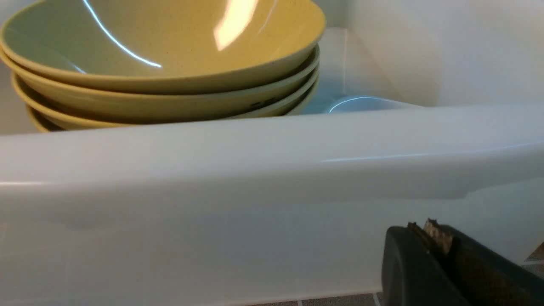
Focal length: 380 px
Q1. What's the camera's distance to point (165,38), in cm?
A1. 35.5cm

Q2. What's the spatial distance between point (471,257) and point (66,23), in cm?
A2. 32.5cm

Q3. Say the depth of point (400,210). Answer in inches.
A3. 6.1in

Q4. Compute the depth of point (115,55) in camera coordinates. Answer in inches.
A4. 13.1in

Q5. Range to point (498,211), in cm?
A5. 16.6cm

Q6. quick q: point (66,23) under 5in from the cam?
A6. no

